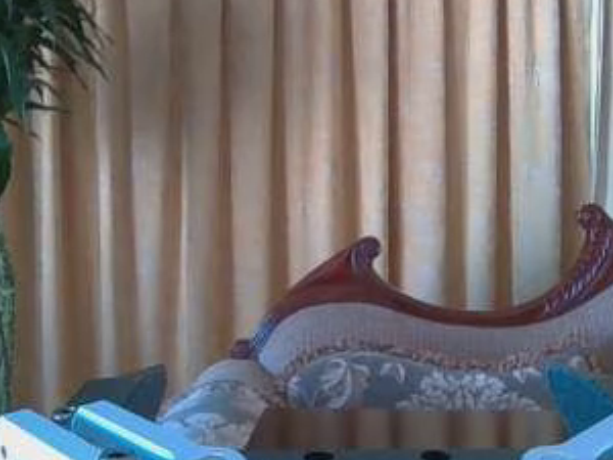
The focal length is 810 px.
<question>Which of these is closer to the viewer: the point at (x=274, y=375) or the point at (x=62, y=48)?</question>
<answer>the point at (x=274, y=375)</answer>
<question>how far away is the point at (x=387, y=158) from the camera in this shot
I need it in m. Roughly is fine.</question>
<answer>2.5 metres</answer>
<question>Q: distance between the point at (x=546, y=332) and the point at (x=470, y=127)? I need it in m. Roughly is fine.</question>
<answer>0.8 metres</answer>
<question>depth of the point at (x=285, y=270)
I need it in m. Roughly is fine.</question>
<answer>2.6 metres</answer>
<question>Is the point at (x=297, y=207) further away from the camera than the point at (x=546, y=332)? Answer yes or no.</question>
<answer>yes</answer>
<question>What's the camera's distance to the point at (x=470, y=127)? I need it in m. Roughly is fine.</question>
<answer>2.5 metres</answer>
